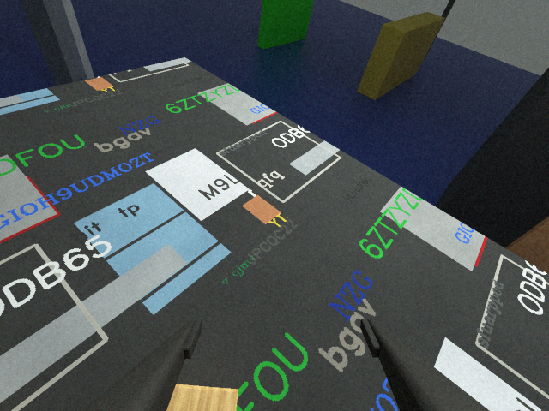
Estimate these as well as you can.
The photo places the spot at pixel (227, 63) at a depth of 203.1 centimeters.
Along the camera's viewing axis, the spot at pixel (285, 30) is 238.9 centimeters out.
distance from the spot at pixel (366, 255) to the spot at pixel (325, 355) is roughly 6.8 centimeters
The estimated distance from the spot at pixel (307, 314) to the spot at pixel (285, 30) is 272.4 centimeters.
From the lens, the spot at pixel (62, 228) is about 15.6 centimeters away.
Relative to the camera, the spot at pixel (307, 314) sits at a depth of 14.6 centimeters.
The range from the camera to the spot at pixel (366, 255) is 17.7 centimeters.
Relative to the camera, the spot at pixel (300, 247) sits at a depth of 17.3 centimeters.
